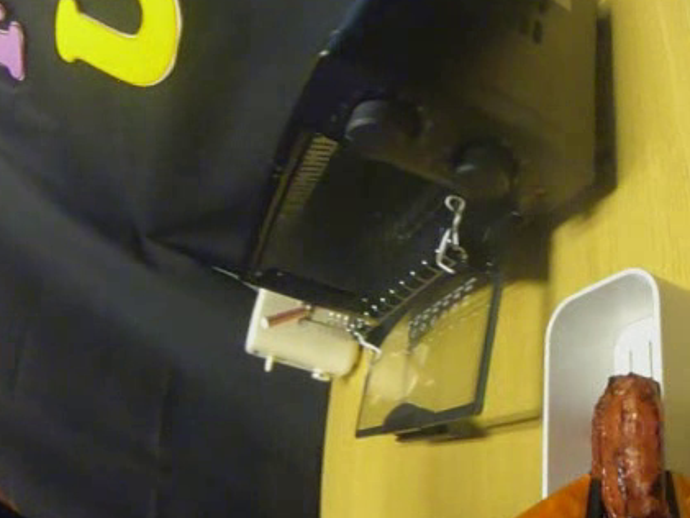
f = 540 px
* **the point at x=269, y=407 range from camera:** 47in
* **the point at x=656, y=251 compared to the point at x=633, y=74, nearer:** The point at x=656, y=251
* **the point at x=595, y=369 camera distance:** 9in
